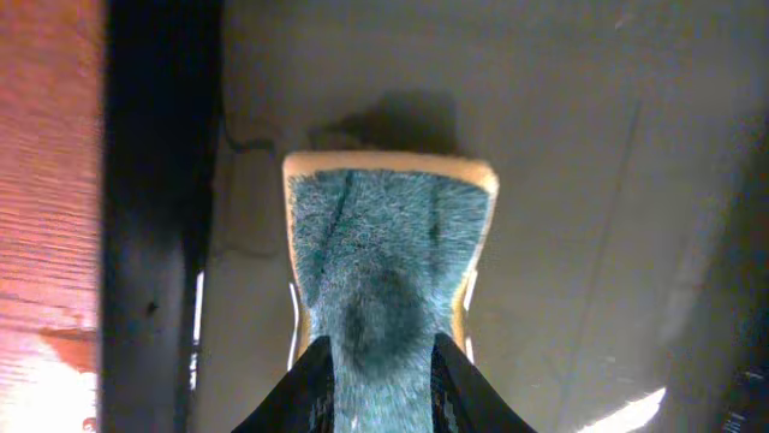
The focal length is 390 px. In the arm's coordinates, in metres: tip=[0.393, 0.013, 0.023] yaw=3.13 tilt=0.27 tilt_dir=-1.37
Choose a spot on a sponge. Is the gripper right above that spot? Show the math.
Sponge: at (391, 209)
Where the gripper would land: (383, 344)
Gap right in the picture ~ 0.002 m
Gap up in the picture ~ 0.036 m
Picture right, in the arm's axes = (cos(yaw), sin(yaw)) = (cos(3.13), sin(3.13)) = (-1.000, 0.012)
Picture up, in the arm's axes = (-sin(yaw), cos(yaw)) = (-0.012, -1.000)
Move = gap right * picture right + gap up * picture up = 0.002 * (-1.000, 0.012) + 0.036 * (-0.012, -1.000) = (-0.002, -0.036) m
New position = tip + move = (0.393, 0.013) + (-0.002, -0.036) = (0.391, -0.023) m
Length of the move = sqrt((-0.002)**2 + (-0.036)**2) = 0.036 m
Lined up (within 0.02 m)? 0.036 >= 0.02, so no
